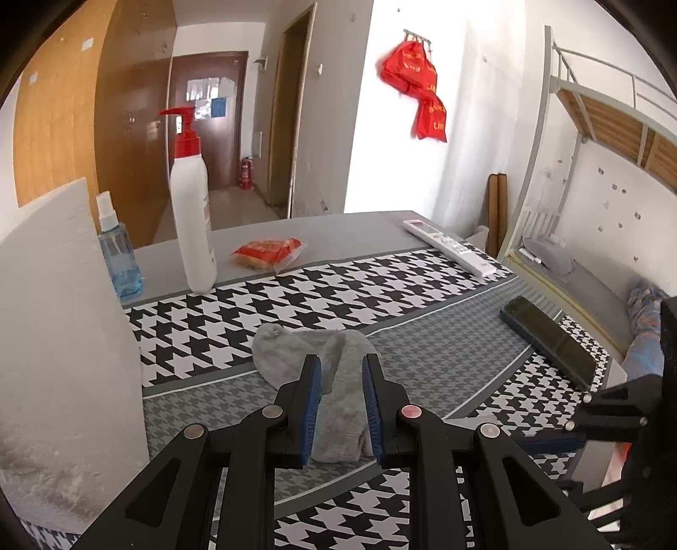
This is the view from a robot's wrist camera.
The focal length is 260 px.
From the camera's point of view, is the bare grey desk at x=338, y=228 or the dark phone at x=550, y=338 farther away?
The bare grey desk.
distance the red packet at x=266, y=251 and the dark phone at x=550, y=338
Approximately 37.3 cm.
For this image, is the camera closer to the grey sock at x=292, y=355 or not, when compared with the spot at x=164, y=148?
Yes.
Is the houndstooth cloth at x=253, y=305 farther from the camera than the tall white pump bottle at x=190, y=220?
Yes.
How far back is the spot at x=131, y=321 relative to the spot at x=447, y=415, as seen by the camera?
Approximately 3.3 cm.
Work out how far the white remote at x=448, y=248 is from the camera's viewpoint.
Approximately 39.2 cm.
How much more distant than the blue spray bottle at x=118, y=258 is the spot at x=260, y=154?
Approximately 247.7 cm.
